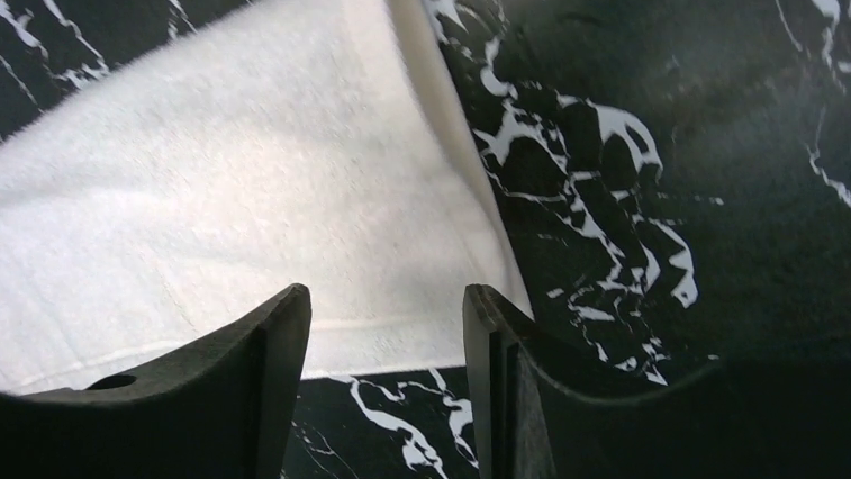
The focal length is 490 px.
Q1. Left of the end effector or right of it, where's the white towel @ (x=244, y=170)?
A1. left

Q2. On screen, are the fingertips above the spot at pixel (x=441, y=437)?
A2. yes

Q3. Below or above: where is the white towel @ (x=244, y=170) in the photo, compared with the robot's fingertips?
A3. above

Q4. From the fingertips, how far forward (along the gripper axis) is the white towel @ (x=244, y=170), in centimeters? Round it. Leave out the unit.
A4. 7

